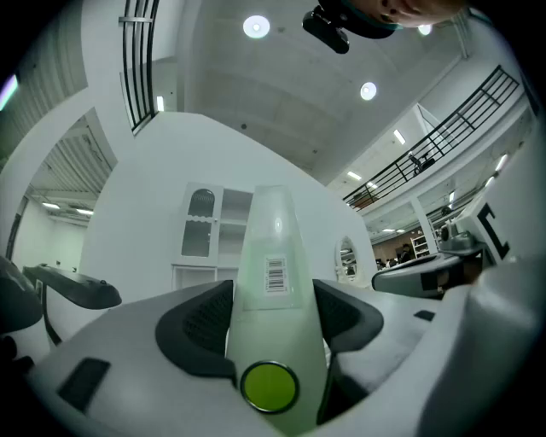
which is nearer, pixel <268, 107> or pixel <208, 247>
Pixel <208, 247>

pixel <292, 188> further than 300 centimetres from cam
No

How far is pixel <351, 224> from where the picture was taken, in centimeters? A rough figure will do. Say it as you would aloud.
Two hundred five centimetres

